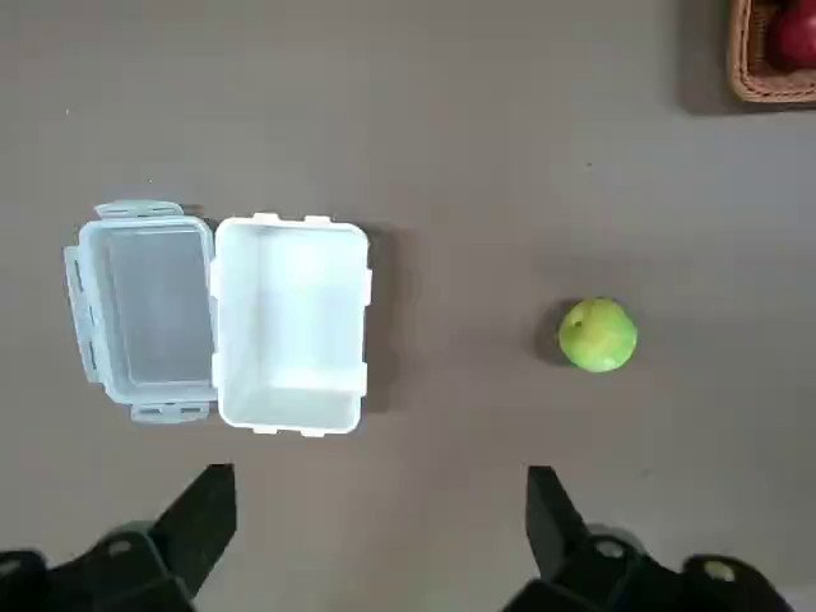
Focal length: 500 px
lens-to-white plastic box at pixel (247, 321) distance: 56.7 centimeters.
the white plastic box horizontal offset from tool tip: Left by 18.5 centimeters.
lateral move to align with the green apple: Right by 20.7 centimeters.
